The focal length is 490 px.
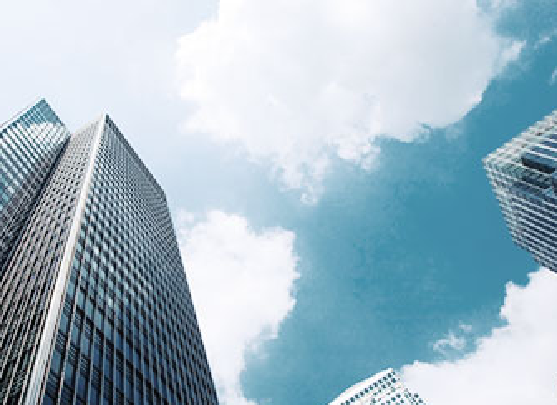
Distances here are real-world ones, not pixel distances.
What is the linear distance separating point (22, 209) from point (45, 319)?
45212mm

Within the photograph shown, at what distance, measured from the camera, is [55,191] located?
7432 centimetres

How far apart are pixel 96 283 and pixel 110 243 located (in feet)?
41.7

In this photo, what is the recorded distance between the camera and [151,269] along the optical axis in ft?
226

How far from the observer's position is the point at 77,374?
32184 millimetres

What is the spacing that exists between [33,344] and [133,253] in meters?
32.9

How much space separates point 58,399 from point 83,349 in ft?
23.1

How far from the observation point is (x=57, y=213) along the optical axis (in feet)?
202

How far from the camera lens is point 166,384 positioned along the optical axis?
157 feet

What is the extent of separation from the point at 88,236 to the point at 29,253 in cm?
1003

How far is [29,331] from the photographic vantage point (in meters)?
35.5

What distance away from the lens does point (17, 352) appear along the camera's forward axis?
109 feet

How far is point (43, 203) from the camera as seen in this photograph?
238 feet

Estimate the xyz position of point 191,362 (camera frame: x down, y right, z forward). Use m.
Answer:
(20.64, -11.46, 61.09)

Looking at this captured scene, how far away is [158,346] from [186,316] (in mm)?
20646

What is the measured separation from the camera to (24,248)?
196ft

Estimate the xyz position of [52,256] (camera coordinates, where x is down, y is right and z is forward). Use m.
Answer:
(5.60, -23.43, 47.59)

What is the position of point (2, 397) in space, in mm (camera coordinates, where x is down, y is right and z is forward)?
(12399, -17583, 28643)
